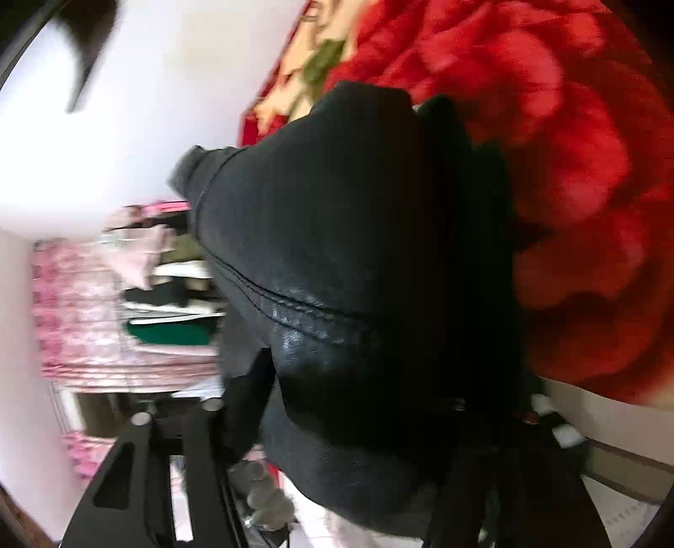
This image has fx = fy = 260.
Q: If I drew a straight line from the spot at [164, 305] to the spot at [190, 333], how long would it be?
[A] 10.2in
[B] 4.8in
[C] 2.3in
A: A
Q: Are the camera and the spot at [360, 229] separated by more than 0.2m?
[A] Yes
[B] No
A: B
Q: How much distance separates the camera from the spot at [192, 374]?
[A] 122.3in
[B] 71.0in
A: B
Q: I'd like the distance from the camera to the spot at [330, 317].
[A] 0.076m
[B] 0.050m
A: A
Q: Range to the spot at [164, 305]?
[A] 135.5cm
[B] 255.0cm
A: A
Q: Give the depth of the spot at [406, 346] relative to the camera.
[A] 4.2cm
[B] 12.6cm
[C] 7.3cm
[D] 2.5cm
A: C
